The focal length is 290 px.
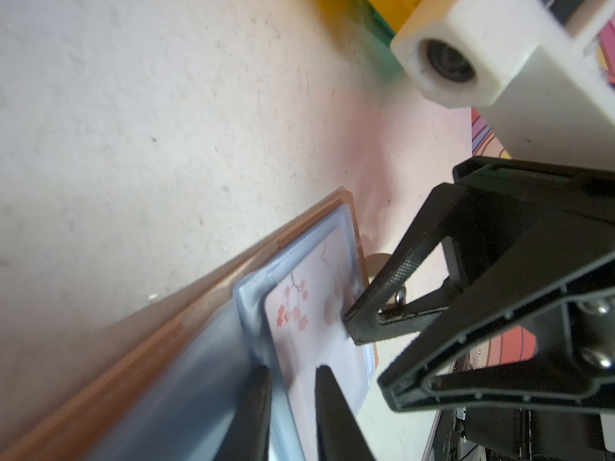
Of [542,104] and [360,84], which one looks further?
[360,84]

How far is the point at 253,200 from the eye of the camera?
3.60 inches

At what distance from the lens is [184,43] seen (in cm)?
6.8

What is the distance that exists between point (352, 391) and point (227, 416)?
85mm

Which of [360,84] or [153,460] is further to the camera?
[360,84]

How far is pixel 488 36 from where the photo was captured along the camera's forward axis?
8.3 cm

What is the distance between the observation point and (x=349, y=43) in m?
0.142

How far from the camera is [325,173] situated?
0.128 m

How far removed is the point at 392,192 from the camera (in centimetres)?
20.1

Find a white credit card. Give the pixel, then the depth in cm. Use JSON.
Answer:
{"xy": [306, 323], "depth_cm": 11.9}

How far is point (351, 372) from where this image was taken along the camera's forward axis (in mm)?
154

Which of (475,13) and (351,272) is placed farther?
(351,272)

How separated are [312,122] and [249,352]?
0.084 m

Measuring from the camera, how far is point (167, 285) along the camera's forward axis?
0.070 metres

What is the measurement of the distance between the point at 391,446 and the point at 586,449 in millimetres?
230

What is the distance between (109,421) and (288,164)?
8.3 cm

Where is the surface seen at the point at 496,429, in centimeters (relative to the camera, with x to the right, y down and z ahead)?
(21.8, 21.6, 35.4)

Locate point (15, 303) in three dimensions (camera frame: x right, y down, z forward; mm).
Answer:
(-51, 12, 48)
